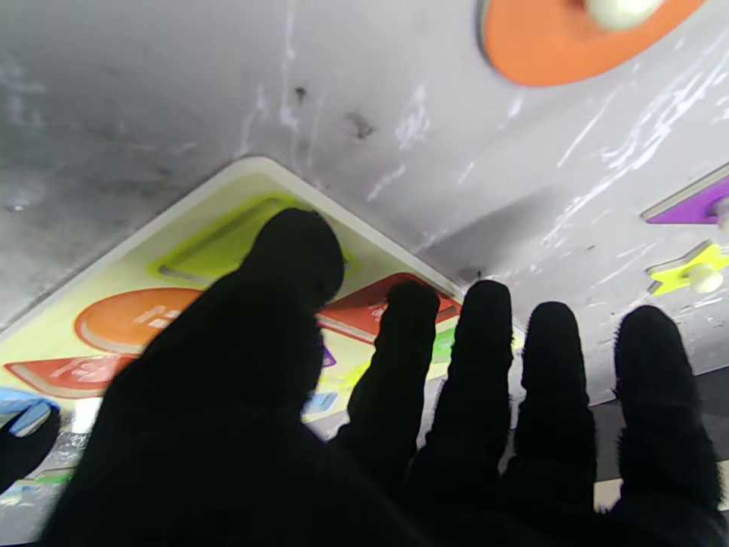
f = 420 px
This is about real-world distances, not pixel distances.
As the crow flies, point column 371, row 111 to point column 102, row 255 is 0.09 metres.
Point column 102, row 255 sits 0.13 metres from the camera.
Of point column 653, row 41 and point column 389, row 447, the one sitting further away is point column 389, row 447.
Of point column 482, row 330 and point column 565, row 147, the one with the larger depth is point column 482, row 330.
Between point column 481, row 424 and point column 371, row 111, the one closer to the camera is point column 371, row 111.
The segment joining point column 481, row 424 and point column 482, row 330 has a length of 0.03 metres.
